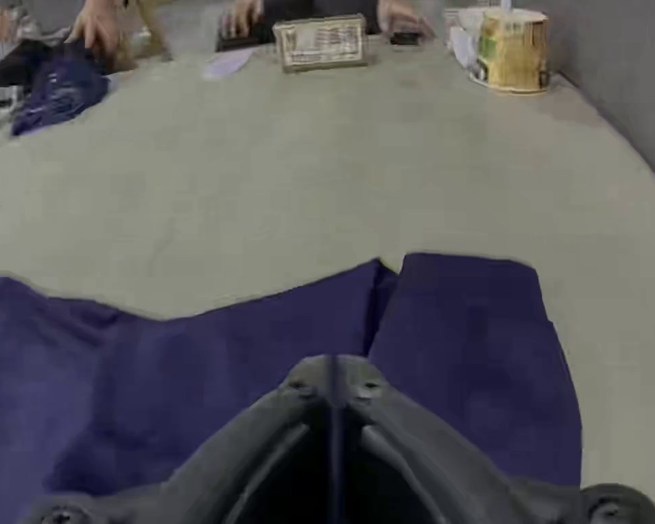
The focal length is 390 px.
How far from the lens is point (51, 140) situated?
56.8 cm

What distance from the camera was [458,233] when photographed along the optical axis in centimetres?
30.5

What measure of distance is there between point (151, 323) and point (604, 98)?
0.572 meters

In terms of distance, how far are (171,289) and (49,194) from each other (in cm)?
30.0

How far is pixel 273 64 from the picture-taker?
66.3 cm

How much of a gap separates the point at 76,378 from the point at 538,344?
31.1cm

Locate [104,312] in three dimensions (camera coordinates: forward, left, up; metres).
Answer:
(0.274, 0.174, -0.046)

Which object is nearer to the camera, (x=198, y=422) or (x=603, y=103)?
(x=198, y=422)

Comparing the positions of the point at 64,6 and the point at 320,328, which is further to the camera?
the point at 64,6

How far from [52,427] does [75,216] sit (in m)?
0.260

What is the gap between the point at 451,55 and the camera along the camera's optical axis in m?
0.601

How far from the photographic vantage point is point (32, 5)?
2.524ft

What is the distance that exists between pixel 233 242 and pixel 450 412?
0.221m

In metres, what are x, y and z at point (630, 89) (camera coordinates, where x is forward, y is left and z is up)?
(0.331, -0.361, 0.186)

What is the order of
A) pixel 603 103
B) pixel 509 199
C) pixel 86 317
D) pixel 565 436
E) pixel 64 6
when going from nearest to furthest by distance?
pixel 565 436
pixel 86 317
pixel 509 199
pixel 603 103
pixel 64 6

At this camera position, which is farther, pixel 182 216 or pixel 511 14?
pixel 511 14

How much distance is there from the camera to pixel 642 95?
1.024 feet

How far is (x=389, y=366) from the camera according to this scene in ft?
0.709

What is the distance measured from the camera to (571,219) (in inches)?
11.63

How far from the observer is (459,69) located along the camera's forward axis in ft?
1.796

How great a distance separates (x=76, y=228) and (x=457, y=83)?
54.6 cm

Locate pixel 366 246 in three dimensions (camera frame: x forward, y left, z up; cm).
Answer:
(30.8, -3.1, 1.2)

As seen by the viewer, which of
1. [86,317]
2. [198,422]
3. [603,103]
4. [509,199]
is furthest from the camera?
[603,103]
